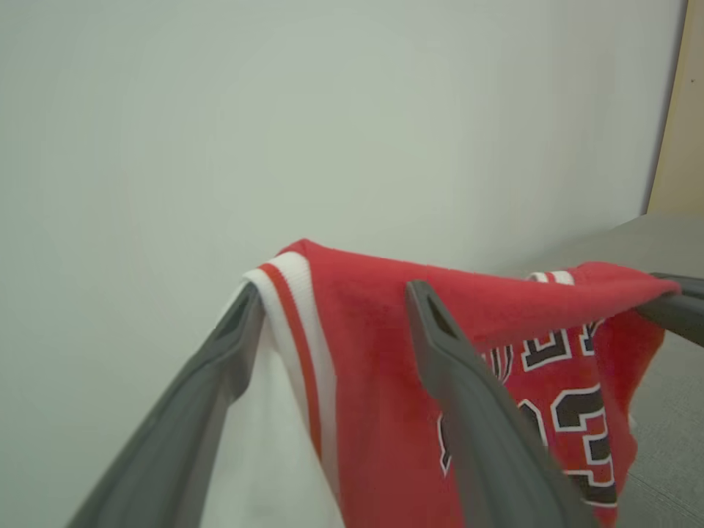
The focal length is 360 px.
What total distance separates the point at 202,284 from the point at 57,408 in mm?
263

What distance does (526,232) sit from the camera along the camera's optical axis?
951mm

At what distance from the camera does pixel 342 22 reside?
535 millimetres

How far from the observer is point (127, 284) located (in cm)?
46.5

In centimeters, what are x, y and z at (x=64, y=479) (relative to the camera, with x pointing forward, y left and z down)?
(47.3, 43.1, 32.3)

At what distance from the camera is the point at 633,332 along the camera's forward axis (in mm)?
190

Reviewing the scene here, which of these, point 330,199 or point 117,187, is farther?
point 330,199

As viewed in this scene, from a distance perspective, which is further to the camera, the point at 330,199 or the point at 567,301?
the point at 330,199

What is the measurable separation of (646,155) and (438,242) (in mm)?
957

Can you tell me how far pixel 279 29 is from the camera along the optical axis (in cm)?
49.1

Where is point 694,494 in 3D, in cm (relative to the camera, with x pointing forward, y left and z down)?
(31.6, -32.7, 21.9)

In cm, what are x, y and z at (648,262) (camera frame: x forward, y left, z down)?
(70.5, -58.8, -0.2)

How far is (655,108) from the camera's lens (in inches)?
45.49

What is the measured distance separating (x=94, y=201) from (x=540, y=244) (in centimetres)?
103.3

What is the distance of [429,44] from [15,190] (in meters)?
0.65

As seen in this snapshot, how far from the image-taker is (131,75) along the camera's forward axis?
410 mm

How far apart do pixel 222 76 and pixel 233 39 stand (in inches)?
1.93

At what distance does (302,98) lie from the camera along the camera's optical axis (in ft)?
1.76

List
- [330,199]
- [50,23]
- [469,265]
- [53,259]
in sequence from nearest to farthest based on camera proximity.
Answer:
[50,23]
[53,259]
[330,199]
[469,265]

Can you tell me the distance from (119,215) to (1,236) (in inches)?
5.06

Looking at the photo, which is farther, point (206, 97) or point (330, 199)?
point (330, 199)

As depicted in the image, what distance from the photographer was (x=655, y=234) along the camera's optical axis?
85.3 cm

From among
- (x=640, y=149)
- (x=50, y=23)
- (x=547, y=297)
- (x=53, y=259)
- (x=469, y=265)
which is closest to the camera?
(x=547, y=297)
